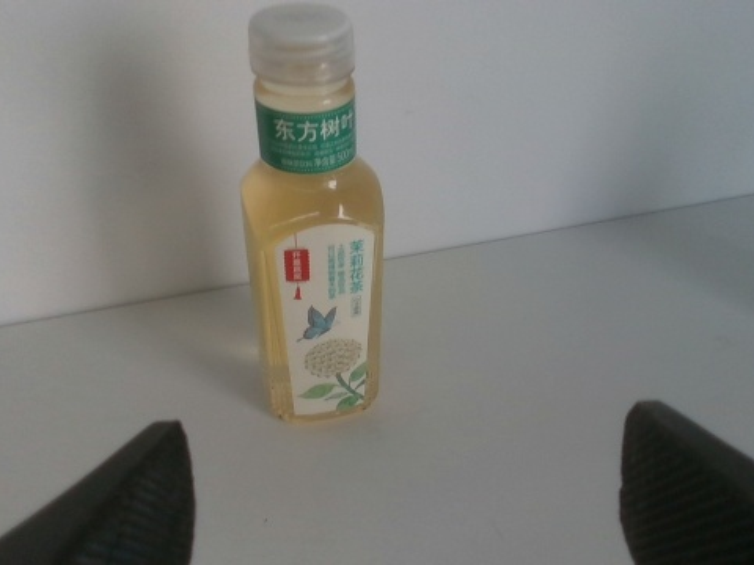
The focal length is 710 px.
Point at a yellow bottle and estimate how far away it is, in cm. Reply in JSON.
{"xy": [314, 234], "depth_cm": 29.1}
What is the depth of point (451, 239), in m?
0.49
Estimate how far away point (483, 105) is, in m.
0.43
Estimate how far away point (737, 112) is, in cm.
49.9
